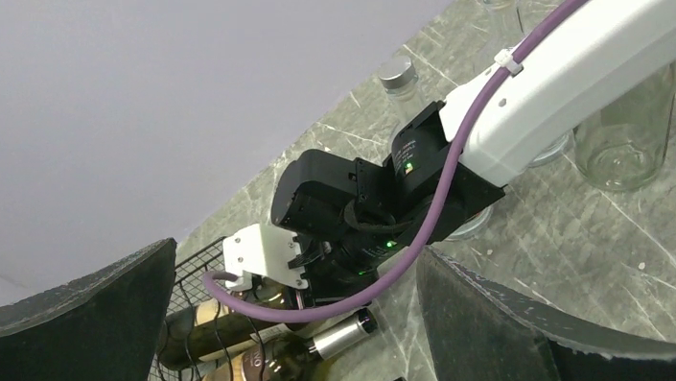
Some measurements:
how far left-right is the wine bottle at column 291, row 366 relative to the hand
(Unit: inches) Return JSON. Use signs: + is left. -> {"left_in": 0.7}
how far till the fingertips are even with the wine bottle at column 291, row 366
(Unit: inches) Return JSON. -> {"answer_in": 2.5}
